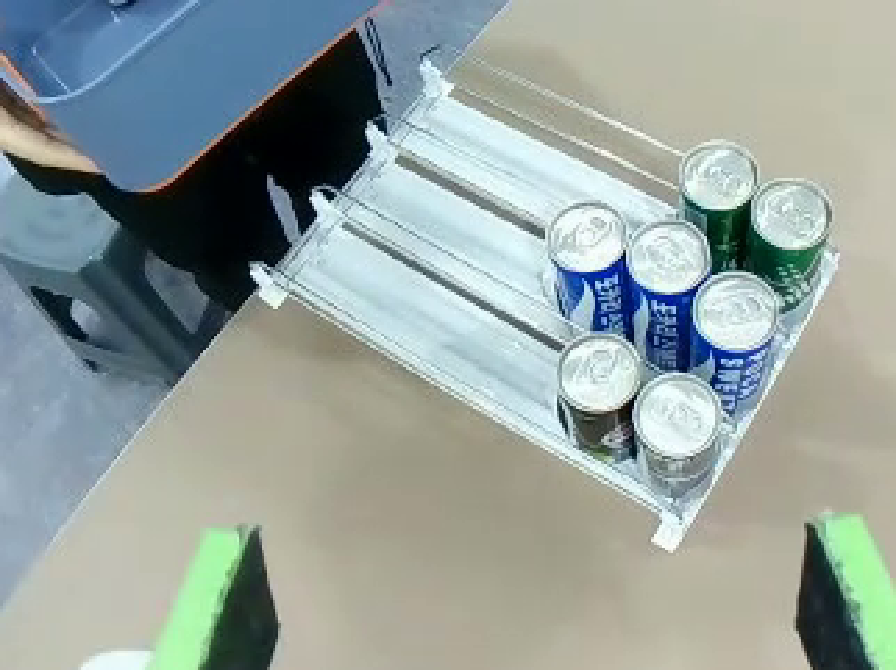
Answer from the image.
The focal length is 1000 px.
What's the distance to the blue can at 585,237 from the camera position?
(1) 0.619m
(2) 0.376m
(1)
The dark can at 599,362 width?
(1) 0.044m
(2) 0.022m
(1)
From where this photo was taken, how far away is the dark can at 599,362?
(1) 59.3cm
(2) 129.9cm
(1)
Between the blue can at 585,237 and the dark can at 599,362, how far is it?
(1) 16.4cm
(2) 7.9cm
(2)
